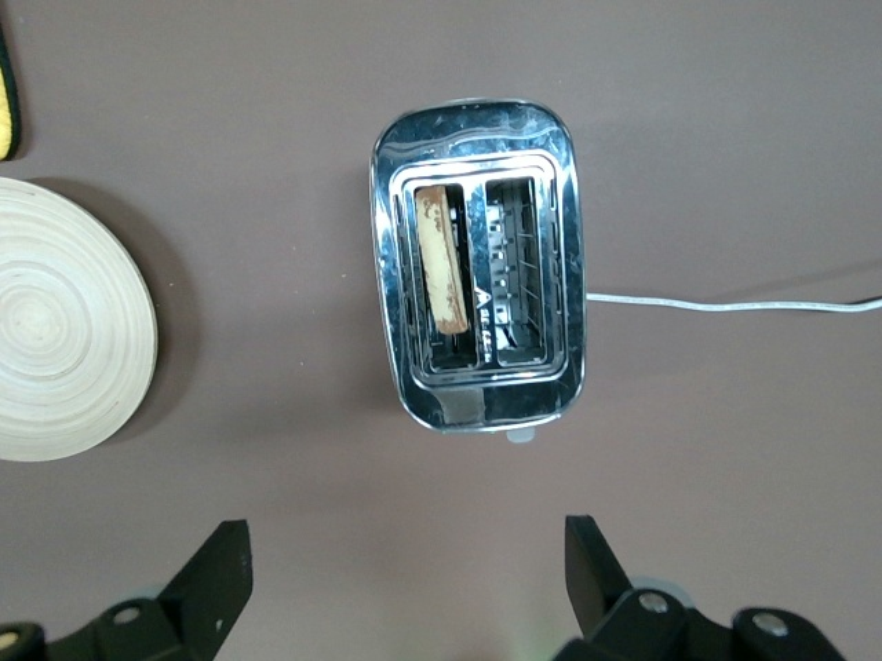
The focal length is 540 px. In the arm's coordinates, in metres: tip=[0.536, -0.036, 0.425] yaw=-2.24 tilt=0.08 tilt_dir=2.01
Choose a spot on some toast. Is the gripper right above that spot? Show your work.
Toast: pixel (444, 270)
Where the gripper would land: (438, 344)
Gap right in the image ~ 0.007 m
Gap up in the image ~ 0.065 m
Image right, in the arm's axes = (cos(yaw), sin(yaw)) = (cos(-2.24), sin(-2.24)) = (-0.620, -0.784)
Image up, in the arm's axes = (-sin(yaw), cos(yaw)) = (0.784, -0.620)
Move = gap right * image right + gap up * image up = 0.007 * (-0.620, -0.784) + 0.065 * (0.784, -0.620) = (0.047, -0.046) m
Target = tip + move = (0.536, -0.036) + (0.047, -0.046) = (0.583, -0.082) m
Length of the move = sqrt(0.047**2 + (-0.046)**2) = 0.066 m
Lined up (within 0.02 m)? 0.066 >= 0.02, so no
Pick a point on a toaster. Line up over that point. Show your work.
Toaster: pixel (477, 296)
Where the gripper would land: (438, 344)
Gap right in the image ~ 0.031 m
Gap up in the image ~ 0.042 m
Image right, in the arm's axes = (cos(yaw), sin(yaw)) = (cos(-2.24), sin(-2.24)) = (-0.620, -0.784)
Image up, in the arm's axes = (-sin(yaw), cos(yaw)) = (0.784, -0.620)
Move = gap right * image right + gap up * image up = 0.031 * (-0.620, -0.784) + 0.042 * (0.784, -0.620) = (0.014, -0.050) m
Target = tip + move = (0.536, -0.036) + (0.014, -0.050) = (0.550, -0.086) m
Length of the move = sqrt(0.014**2 + (-0.050)**2) = 0.052 m
Already lined up (within 0.02 m)? 0.052 >= 0.02, so no
